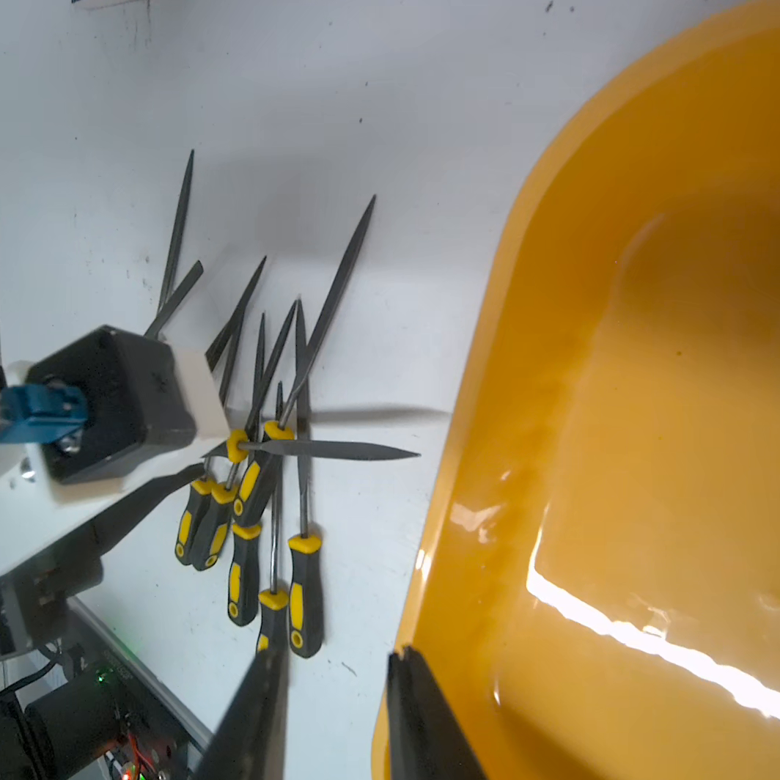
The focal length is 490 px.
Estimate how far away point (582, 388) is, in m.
0.17
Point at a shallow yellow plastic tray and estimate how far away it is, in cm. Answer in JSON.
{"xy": [717, 616], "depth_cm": 15.5}
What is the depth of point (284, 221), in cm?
25.2
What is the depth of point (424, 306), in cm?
20.9
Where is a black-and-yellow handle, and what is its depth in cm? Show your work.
Pixel: (306, 589)
Edge pixels: (306, 536), (306, 657)
Span in the image = 657 - 536 = 121 px
Physical span ≈ 6.1 cm
Depth = focal length × physical span / span in the image = 490 × 6.1 / 121 = 24.7 cm
